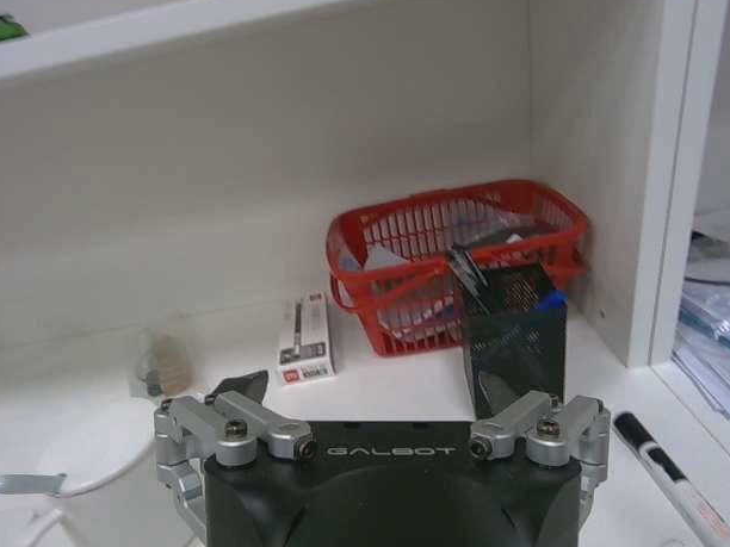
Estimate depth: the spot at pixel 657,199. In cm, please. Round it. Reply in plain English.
Around 35 cm.
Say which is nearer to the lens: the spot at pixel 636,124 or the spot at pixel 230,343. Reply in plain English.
I'd say the spot at pixel 636,124.
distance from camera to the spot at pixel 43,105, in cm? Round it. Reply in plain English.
Roughly 51 cm.
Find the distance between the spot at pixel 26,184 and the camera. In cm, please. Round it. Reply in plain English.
Looks like 55 cm.
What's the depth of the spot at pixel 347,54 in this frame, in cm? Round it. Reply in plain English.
It's about 50 cm away.
